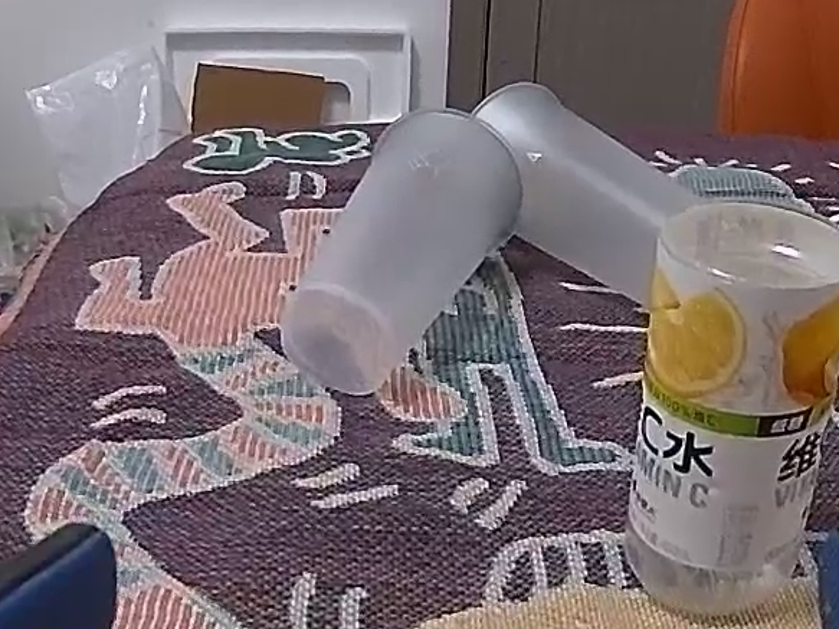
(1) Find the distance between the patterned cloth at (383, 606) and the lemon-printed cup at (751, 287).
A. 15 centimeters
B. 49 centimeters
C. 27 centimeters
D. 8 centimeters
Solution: A
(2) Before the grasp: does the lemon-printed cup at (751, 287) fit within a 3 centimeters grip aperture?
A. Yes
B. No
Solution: B
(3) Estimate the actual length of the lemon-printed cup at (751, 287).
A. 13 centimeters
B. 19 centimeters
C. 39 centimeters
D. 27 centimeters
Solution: A
